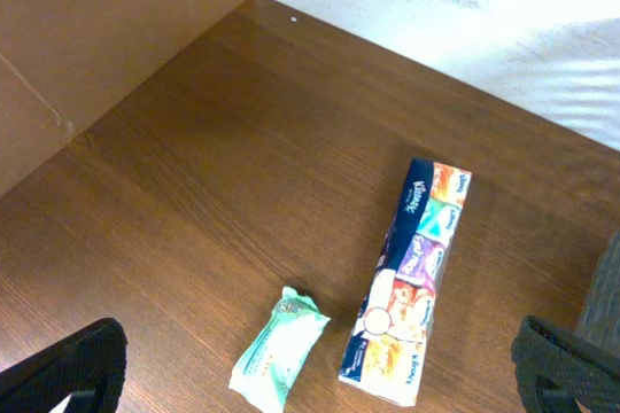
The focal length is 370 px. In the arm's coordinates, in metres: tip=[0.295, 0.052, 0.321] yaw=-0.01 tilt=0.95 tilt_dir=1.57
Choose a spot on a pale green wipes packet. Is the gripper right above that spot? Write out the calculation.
Pale green wipes packet: at (268, 366)
Going straight down, the gripper lands at: (334, 391)
Gap right in the image: about -0.066 m
Gap up in the image: about 0.020 m
Image right, in the arm's axes = (cos(yaw), sin(yaw)) = (cos(-0.01), sin(-0.01)) = (1.000, -0.010)
Image up, in the arm's axes = (-sin(yaw), cos(yaw)) = (0.010, 1.000)
Move = gap right * image right + gap up * image up = -0.066 * (1.000, -0.010) + 0.020 * (0.010, 1.000) = (-0.066, 0.021) m
New position = tip + move = (0.295, 0.052) + (-0.066, 0.021) = (0.229, 0.073) m
Distance to move = sqrt((-0.066)^2 + 0.021^2) = 0.069 m
Lined up (within 0.02 m)? 0.069 >= 0.02, so no
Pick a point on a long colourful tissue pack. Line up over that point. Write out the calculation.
Long colourful tissue pack: at (387, 343)
Going straight down, the gripper lands at: (334, 391)
Gap right in the image: about 0.051 m
Gap up in the image: about 0.040 m
Image right, in the arm's axes = (cos(yaw), sin(yaw)) = (cos(-0.01), sin(-0.01)) = (1.000, -0.010)
Image up, in the arm's axes = (-sin(yaw), cos(yaw)) = (0.010, 1.000)
Move = gap right * image right + gap up * image up = 0.051 * (1.000, -0.010) + 0.040 * (0.010, 1.000) = (0.051, 0.039) m
New position = tip + move = (0.295, 0.052) + (0.051, 0.039) = (0.346, 0.091) m
Distance to move = sqrt(0.051^2 + 0.039^2) = 0.064 m
Lined up to begin with (within 0.02 m)? 0.064 >= 0.02, so no
